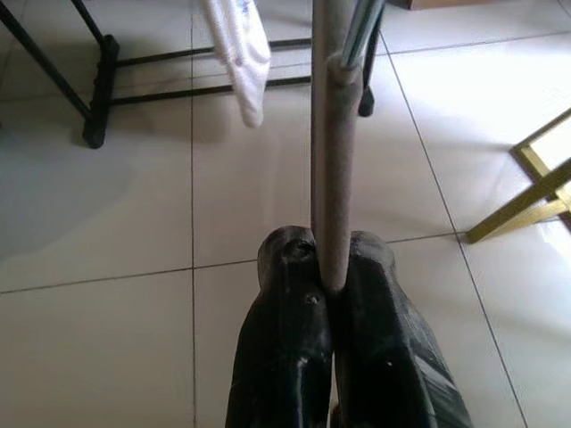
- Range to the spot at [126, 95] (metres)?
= 0.912
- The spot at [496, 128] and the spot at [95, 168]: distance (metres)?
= 0.933
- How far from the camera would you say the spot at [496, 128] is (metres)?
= 0.811
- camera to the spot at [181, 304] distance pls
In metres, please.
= 0.692
